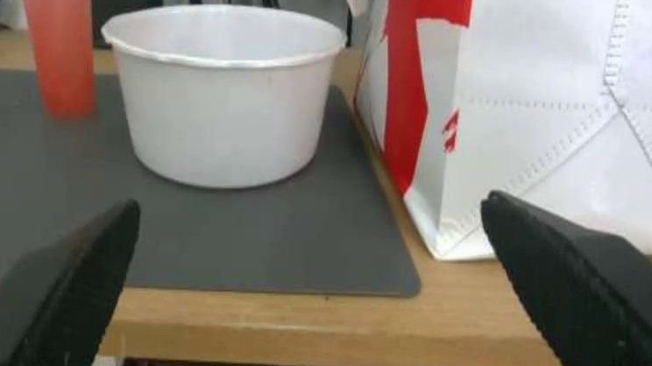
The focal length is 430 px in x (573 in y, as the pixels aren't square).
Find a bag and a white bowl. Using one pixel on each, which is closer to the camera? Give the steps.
Bag: at (553, 49), depth ≈ 26.2 cm
White bowl: at (225, 95), depth ≈ 32.7 cm
Depths: 26.2 < 32.7
Closer: bag
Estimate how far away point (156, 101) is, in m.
0.346
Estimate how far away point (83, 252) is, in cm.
9.5
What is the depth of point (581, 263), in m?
0.085
